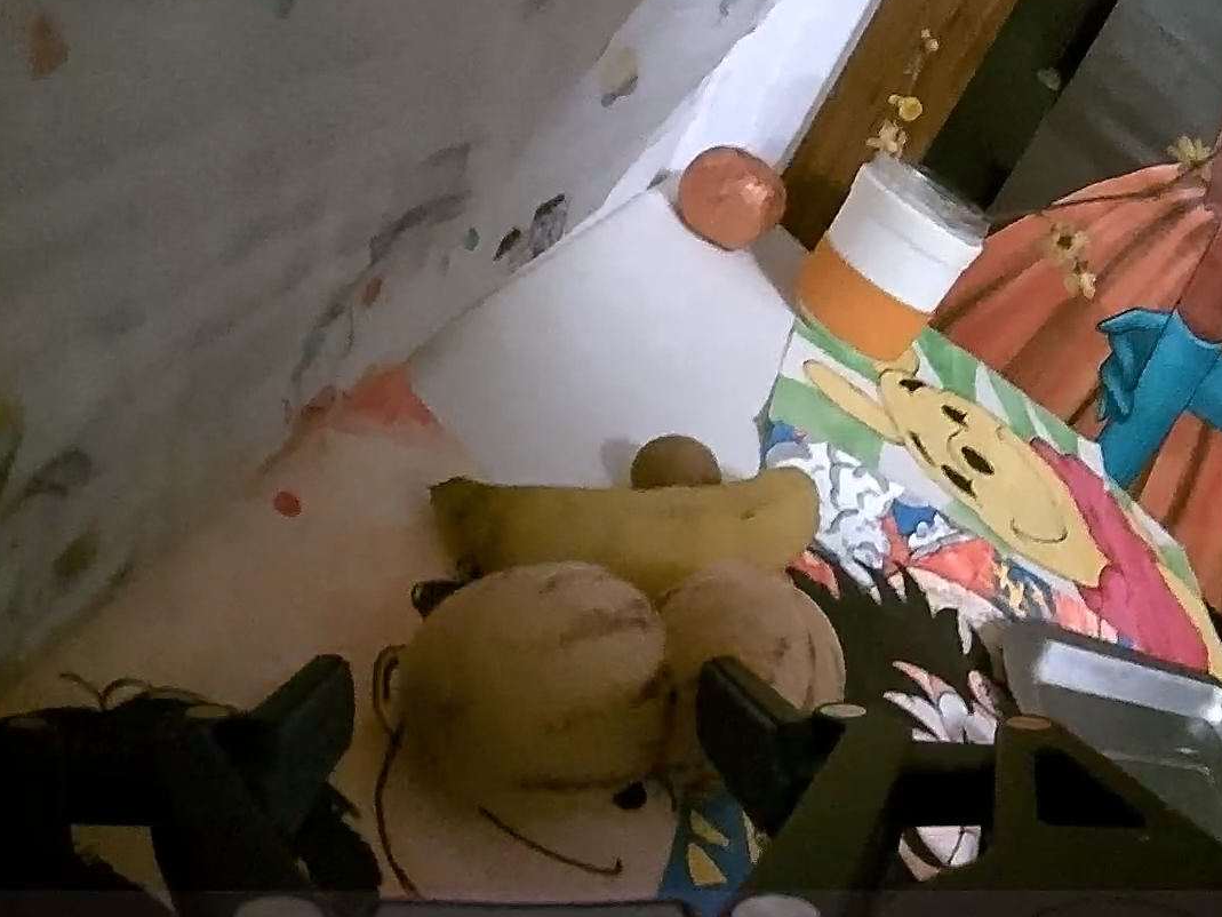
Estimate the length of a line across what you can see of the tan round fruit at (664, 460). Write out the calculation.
Physical span: about 2.6 cm
Opposite edges: (632, 463), (714, 458)
Span in the image = sqrt((714 - 632)^2 + (463 - 458)^2) = 82 px
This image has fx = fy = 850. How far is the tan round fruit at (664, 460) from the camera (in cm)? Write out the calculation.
Depth = focal length * physical span / span in the image = 850 * 2.6 / 82 = 27.0 cm
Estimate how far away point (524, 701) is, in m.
0.128
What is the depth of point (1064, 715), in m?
0.278
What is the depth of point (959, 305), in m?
0.721
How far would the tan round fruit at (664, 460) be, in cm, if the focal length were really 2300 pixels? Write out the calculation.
Depth = focal length * physical span / span in the image = 2300 * 2.6 / 82 = 72.9 cm
